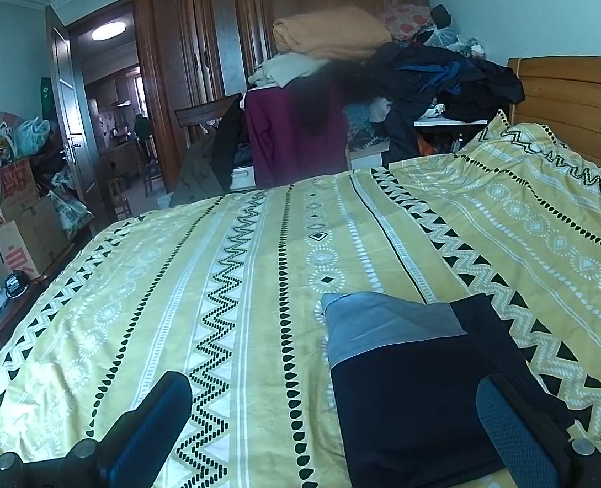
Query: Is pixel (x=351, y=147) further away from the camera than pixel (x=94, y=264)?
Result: Yes
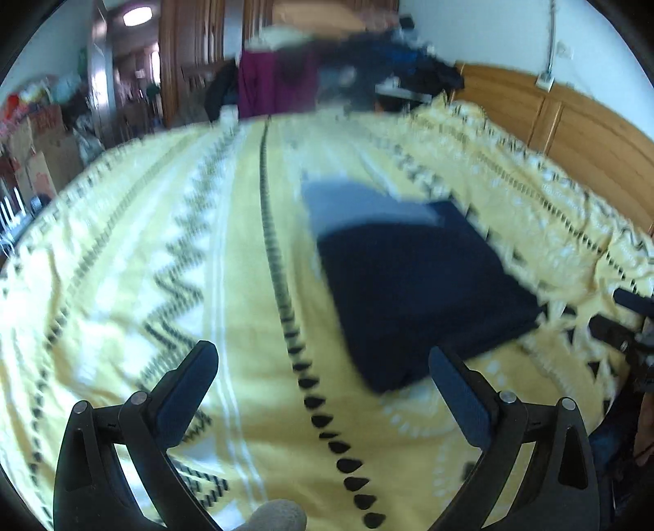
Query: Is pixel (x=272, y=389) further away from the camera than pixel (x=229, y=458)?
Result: Yes
